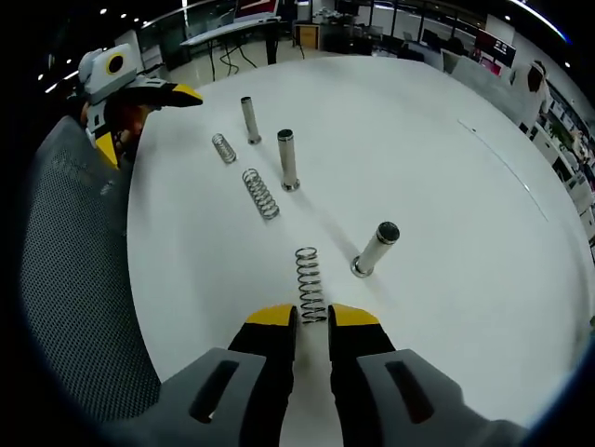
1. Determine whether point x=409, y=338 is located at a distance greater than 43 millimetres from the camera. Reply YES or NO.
YES
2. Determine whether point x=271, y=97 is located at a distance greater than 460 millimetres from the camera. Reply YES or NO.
NO
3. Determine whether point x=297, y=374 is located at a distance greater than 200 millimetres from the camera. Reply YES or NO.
NO
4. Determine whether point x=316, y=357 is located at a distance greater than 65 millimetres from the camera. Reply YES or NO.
YES
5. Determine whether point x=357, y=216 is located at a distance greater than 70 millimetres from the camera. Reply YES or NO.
YES
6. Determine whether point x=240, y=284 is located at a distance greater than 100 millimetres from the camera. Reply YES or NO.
YES
